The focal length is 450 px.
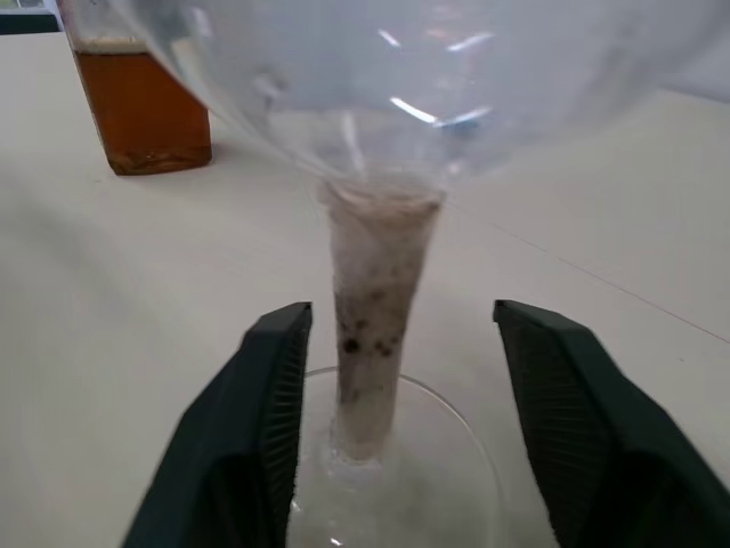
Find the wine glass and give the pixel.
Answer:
[376, 297]

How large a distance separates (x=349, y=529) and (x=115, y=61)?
227mm

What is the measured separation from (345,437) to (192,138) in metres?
0.203

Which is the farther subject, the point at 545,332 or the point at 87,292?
the point at 87,292

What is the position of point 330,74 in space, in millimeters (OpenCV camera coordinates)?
(-8, -60, 133)

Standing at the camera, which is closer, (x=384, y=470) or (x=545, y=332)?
(x=545, y=332)

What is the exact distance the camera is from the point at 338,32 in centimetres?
13.1

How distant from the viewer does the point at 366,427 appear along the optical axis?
0.098 metres

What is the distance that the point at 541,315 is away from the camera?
3.34 inches

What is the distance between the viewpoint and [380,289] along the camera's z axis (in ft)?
0.239

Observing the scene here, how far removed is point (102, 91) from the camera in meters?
0.217

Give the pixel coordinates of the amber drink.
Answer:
(144, 113)

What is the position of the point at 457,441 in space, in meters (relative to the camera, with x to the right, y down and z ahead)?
(0.026, 0.043, 0.117)

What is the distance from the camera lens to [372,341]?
0.259 feet

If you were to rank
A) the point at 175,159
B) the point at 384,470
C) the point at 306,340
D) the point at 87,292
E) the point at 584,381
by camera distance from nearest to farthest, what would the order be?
the point at 584,381 < the point at 306,340 < the point at 384,470 < the point at 87,292 < the point at 175,159

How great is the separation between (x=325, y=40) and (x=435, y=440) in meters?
0.117

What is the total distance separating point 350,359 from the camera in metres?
0.083

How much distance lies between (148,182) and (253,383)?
8.84 inches

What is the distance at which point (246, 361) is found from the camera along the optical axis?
0.071 m

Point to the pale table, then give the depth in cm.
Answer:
(127, 309), 16.3 cm
